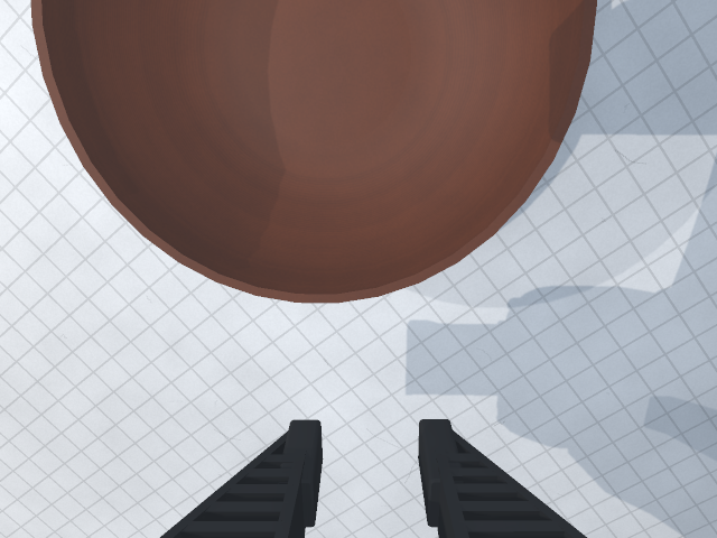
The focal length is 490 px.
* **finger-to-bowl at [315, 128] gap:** 4.2 inches
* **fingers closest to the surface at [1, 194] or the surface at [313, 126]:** the surface at [313, 126]
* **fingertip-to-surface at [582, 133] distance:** 5.0 inches
